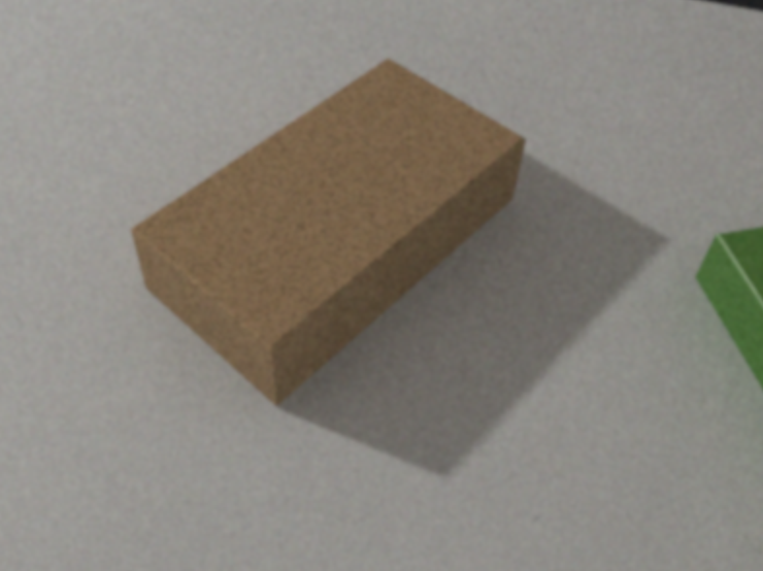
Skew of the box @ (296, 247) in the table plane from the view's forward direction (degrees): 39
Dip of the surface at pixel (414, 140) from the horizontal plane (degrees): 0
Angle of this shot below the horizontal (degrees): 53
